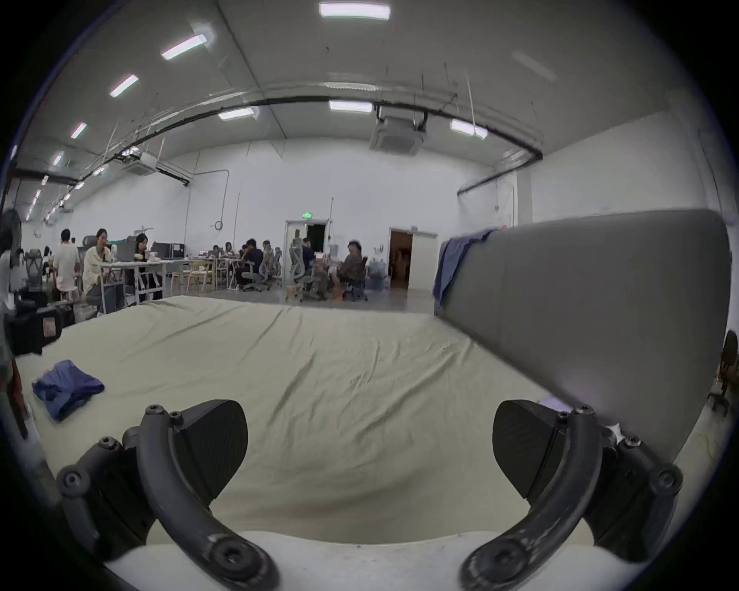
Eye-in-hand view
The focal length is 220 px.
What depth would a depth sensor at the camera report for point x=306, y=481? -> 0.8ft.
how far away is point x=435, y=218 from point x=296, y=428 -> 25.8ft.
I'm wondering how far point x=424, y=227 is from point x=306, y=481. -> 25.4ft.
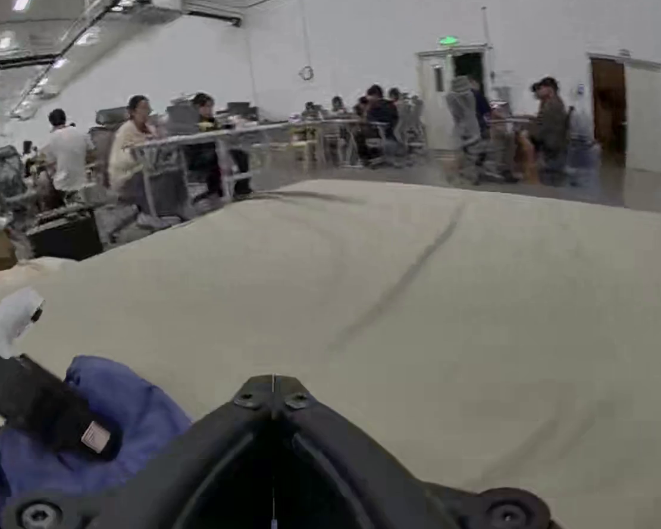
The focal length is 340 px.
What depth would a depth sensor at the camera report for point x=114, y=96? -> 26.2ft.
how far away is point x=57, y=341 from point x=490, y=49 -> 24.0ft.
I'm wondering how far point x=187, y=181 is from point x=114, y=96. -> 29.1ft.
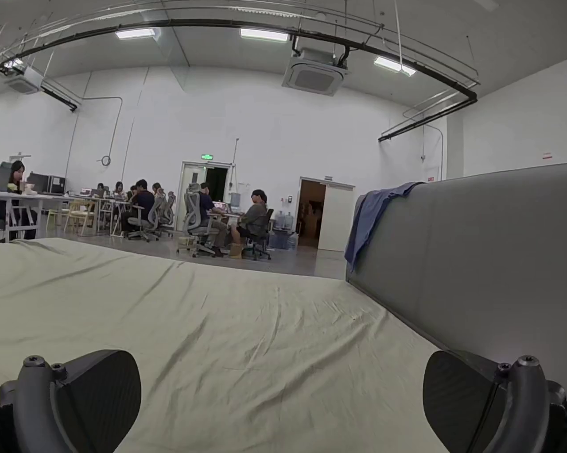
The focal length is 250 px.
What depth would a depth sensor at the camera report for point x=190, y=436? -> 0.8ft.
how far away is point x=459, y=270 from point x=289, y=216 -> 21.6ft.
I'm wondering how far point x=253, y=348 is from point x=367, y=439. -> 1.1ft.
